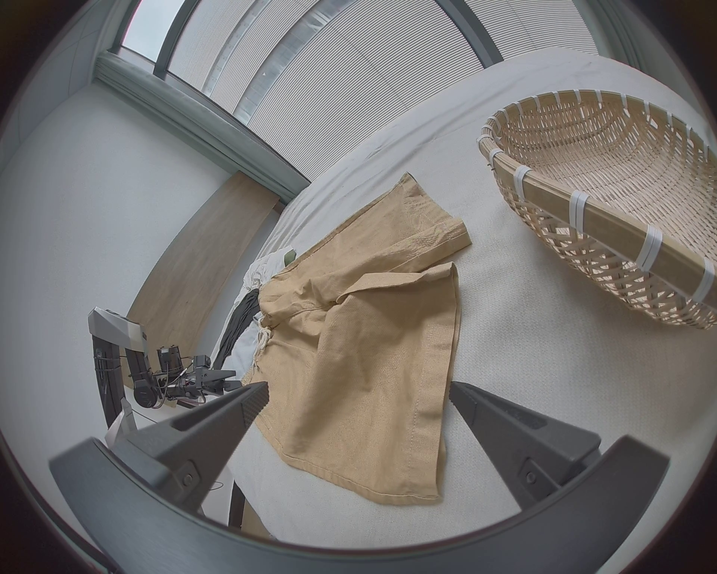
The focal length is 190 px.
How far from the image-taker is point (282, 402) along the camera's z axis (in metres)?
0.28

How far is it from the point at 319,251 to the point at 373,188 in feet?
0.65

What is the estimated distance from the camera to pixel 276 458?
21.6 centimetres

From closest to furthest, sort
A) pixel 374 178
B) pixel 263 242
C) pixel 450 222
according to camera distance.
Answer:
pixel 450 222
pixel 374 178
pixel 263 242

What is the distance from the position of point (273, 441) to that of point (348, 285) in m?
0.27

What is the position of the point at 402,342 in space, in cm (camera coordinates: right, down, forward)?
(4.5, 5.4, 18.6)

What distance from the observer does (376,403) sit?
0.17 m

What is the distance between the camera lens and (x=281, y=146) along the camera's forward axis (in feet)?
3.65

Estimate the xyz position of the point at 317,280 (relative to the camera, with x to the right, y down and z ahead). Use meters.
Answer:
(-0.055, -0.012, 0.267)

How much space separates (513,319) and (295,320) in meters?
0.28

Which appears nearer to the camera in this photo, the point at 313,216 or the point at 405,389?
the point at 405,389

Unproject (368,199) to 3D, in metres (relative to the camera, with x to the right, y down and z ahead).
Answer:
(0.024, -0.197, 0.405)

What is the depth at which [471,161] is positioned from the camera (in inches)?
9.34

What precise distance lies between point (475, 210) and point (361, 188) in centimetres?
34.4

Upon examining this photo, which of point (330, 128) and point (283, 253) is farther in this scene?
point (330, 128)

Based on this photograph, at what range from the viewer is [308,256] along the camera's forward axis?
0.47 metres

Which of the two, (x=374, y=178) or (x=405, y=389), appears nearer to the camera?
(x=405, y=389)

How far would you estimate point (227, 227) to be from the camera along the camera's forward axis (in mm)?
1032

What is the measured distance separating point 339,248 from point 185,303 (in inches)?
37.30

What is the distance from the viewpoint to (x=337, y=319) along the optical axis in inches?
7.69

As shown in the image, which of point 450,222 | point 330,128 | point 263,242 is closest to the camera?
point 450,222

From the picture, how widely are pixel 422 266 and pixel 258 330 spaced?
1.493 ft

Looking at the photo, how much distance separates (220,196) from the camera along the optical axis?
102.9 cm
